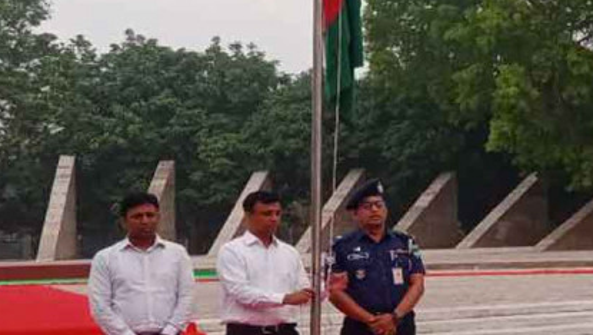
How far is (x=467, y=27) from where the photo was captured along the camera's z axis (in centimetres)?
2189

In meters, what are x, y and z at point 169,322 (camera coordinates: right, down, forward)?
(-0.61, 0.75, 5.16)

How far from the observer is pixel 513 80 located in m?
20.6

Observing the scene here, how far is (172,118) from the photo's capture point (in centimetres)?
2860

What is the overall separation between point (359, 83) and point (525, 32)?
8089 millimetres

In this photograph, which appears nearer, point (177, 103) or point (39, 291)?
point (39, 291)

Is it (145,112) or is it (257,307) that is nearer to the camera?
(257,307)

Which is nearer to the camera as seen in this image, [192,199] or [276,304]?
[276,304]

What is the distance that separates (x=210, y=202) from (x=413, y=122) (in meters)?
5.61

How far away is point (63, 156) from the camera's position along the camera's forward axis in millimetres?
26293

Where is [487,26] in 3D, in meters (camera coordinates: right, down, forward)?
(3.71, -2.73, 20.77)

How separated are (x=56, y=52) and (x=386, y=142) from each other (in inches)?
364

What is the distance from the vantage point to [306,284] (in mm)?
5378

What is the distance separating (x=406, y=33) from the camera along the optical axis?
82.1 feet

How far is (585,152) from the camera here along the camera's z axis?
70.7 ft

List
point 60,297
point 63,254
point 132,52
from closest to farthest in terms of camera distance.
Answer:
point 60,297, point 63,254, point 132,52

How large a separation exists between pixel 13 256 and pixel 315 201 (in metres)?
24.3

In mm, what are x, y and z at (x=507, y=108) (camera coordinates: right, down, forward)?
(4153, -1164, 21007)

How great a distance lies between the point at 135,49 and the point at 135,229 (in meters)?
25.5

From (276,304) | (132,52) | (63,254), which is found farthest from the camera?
(132,52)

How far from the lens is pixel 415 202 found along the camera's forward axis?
27955 mm

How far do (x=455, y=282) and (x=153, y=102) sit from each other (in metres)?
15.7

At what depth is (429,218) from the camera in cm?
2682
